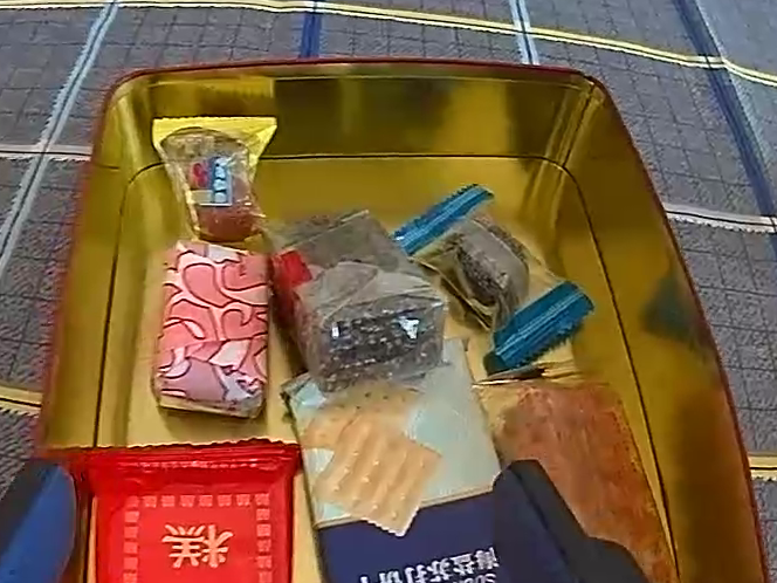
Is the pink packet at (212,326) too wide to go between the gripper's fingers at their full opening of 1.8 cm? Answer yes or no.

yes

Which way, right or left, should the pink packet be shifted to be centred horizontally in the image?

right

